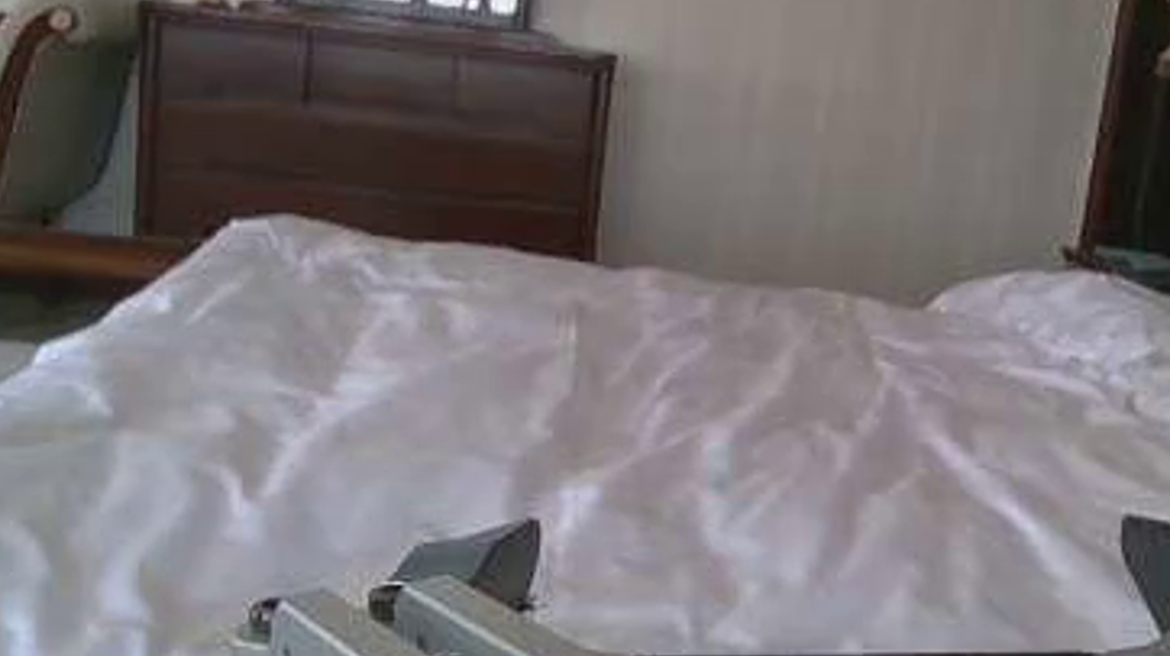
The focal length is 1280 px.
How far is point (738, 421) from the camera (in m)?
1.136
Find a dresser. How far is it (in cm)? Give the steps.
Pixel: (412, 130)
Edge pixels: (141, 118), (602, 141)
Size in pixels = sqrt((602 - 141)^2 + (141 - 118)^2) = 462 px
Actual size ≈ 109.6 cm
Distance = focal length * actual size / size in pixels = 1280 * 109.6 / 462 = 303.7 cm
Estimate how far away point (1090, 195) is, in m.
3.836
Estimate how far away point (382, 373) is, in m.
1.140
